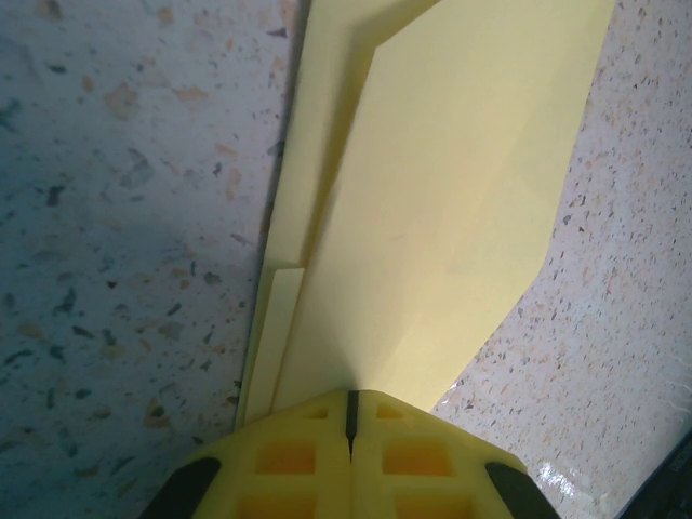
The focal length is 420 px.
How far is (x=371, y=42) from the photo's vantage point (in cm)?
7.0

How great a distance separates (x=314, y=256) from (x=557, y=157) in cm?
8.2

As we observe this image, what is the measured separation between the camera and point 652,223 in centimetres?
17.7

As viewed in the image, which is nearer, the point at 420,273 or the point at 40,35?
the point at 40,35

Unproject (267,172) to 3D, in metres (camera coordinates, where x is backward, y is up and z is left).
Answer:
(-0.068, 0.014, 0.013)

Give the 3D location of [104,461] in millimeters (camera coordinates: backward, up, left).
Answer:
(-65, -32, 38)

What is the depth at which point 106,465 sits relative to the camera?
6.5cm

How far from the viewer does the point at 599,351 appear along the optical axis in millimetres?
182

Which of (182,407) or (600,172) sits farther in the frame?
(600,172)

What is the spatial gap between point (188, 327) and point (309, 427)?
0.088 feet

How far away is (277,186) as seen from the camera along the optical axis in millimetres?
69

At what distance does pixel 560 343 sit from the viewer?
6.09 inches

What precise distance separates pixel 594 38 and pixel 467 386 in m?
0.102

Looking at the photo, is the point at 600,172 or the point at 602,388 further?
the point at 602,388

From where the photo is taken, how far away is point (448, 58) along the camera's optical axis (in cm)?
8.0

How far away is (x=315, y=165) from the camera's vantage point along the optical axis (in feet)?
0.233

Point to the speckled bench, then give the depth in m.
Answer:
(130, 216), 0.058 m
